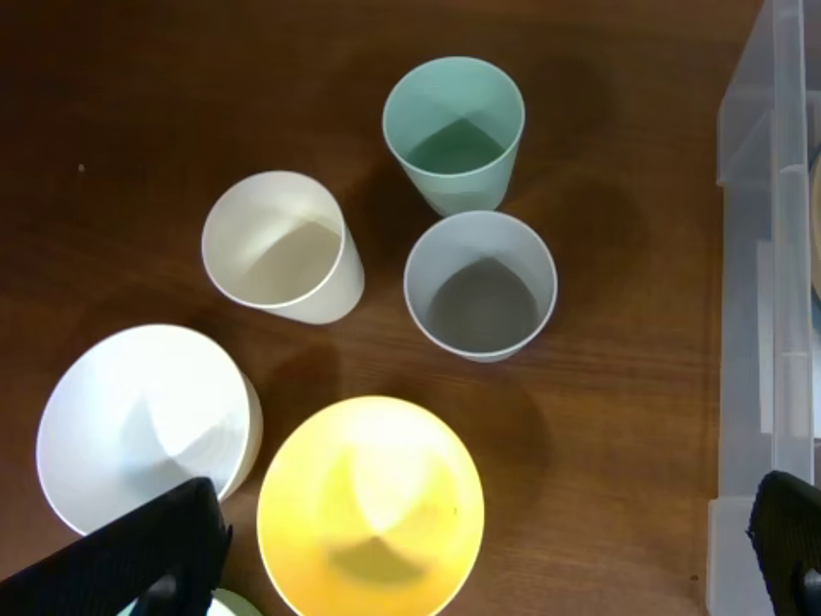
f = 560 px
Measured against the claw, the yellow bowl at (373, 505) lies left.
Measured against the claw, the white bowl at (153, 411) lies left.
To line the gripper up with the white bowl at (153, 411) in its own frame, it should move 21.8 cm left and 14.2 cm down.
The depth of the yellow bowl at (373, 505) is 33.3 cm.
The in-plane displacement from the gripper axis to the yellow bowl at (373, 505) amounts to 7.1 cm left and 18.0 cm down.
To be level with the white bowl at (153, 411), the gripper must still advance 21.8 cm.
